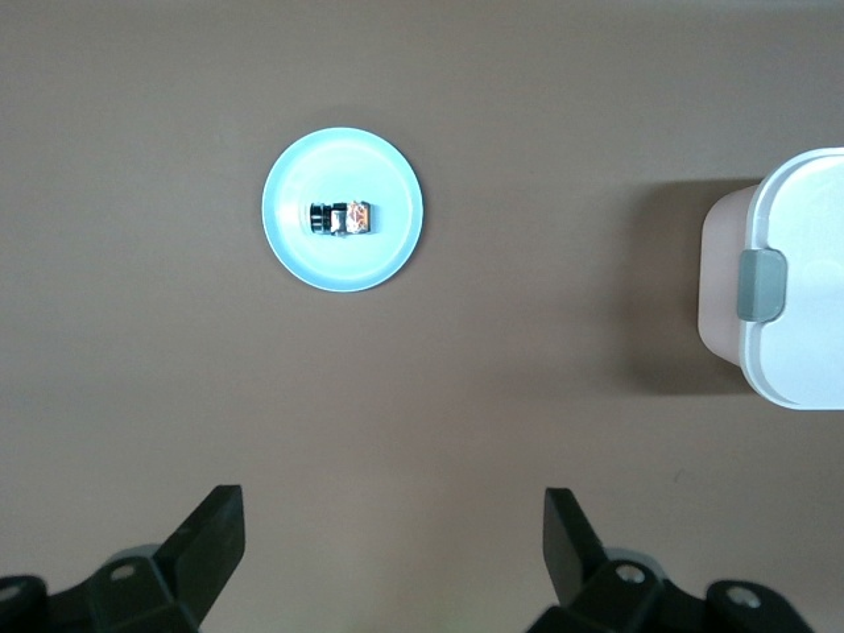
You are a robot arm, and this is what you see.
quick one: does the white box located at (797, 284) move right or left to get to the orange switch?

Left

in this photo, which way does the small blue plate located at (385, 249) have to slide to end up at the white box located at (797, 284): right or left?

Right

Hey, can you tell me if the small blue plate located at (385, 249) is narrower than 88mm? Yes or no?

No

